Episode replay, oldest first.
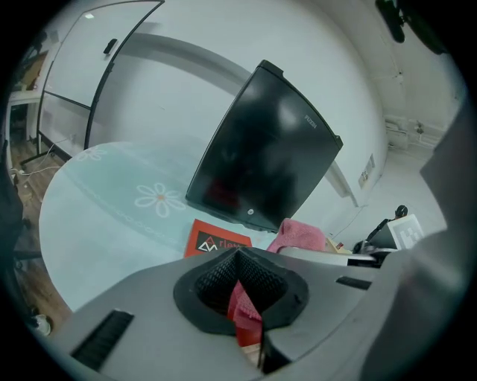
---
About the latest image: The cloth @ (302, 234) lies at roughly twelve centimetres from the camera.
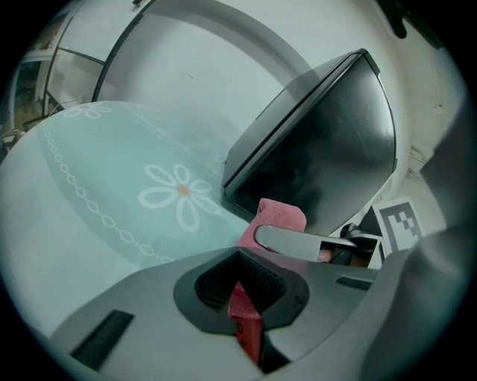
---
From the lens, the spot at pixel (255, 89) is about fifty-five centimetres away.
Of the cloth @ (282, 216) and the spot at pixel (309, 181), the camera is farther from the spot at pixel (309, 181).
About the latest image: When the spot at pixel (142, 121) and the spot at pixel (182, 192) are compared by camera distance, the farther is the spot at pixel (142, 121).
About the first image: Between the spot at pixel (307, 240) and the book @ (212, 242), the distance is nineteen centimetres.
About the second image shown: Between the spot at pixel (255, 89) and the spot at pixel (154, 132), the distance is sixty-five centimetres.
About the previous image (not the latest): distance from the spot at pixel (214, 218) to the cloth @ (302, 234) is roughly twenty-nine centimetres
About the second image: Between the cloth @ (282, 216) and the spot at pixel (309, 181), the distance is twelve centimetres.
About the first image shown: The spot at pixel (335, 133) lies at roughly eighty-three centimetres from the camera.
